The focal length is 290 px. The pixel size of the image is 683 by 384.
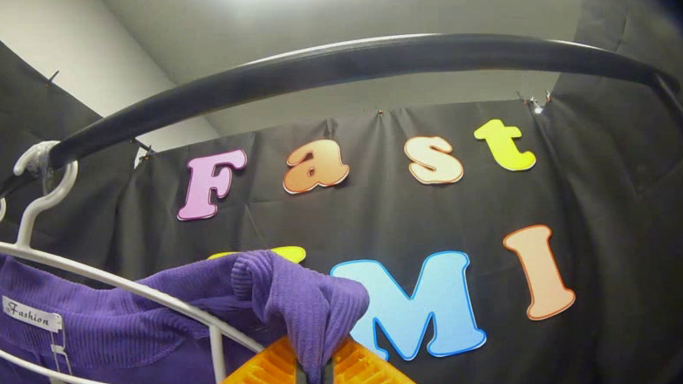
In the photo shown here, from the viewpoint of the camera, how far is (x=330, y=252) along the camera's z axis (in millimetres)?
673

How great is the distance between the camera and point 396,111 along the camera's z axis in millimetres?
1068

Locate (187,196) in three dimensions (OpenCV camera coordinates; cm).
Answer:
(-57.4, 1.7, 93.3)

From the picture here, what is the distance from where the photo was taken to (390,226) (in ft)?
2.268

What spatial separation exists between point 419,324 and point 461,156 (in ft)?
1.926

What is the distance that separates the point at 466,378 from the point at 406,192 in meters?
0.559

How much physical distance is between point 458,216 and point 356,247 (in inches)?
10.98

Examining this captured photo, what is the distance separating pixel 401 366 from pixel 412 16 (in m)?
2.200

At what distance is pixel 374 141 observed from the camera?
0.955 m

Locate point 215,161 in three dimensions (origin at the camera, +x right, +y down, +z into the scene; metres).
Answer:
(-0.498, -0.144, 1.032)

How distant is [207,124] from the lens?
2479 mm

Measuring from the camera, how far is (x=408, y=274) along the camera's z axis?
0.588 metres

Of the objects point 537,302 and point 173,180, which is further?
point 173,180

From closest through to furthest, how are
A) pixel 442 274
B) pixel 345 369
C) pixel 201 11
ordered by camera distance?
pixel 345 369
pixel 442 274
pixel 201 11

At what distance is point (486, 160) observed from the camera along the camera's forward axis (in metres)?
0.806

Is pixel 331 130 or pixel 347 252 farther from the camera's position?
pixel 331 130

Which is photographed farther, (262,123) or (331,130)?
(262,123)

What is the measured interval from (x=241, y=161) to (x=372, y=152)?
487 mm

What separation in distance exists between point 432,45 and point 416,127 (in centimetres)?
94.3

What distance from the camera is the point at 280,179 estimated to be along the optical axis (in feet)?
2.976

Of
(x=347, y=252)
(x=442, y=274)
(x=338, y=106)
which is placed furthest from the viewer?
(x=338, y=106)

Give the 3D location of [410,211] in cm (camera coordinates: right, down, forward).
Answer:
(18.1, 5.7, 71.5)

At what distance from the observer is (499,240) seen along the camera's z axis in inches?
23.70
